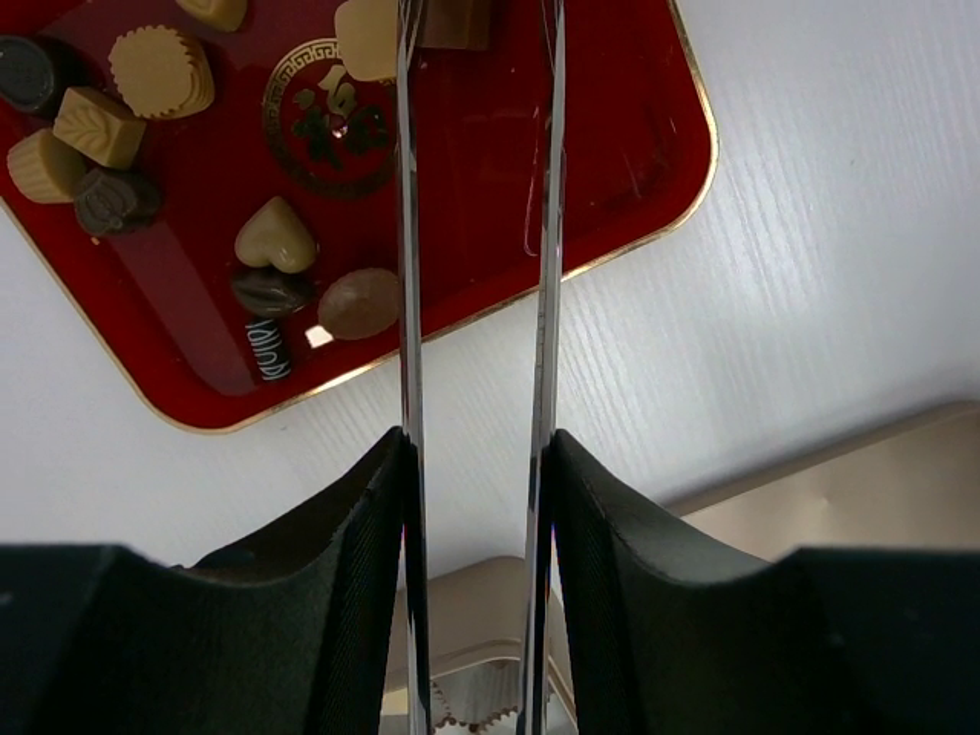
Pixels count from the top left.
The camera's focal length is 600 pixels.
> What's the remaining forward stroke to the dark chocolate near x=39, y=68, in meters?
around 0.130 m
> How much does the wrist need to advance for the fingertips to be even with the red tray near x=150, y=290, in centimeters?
around 10.3 cm
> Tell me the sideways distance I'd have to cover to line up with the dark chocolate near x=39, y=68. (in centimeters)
left: 15.0 cm
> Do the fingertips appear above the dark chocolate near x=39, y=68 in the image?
no
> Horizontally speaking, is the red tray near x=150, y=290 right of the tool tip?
no
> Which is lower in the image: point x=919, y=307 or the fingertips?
the fingertips
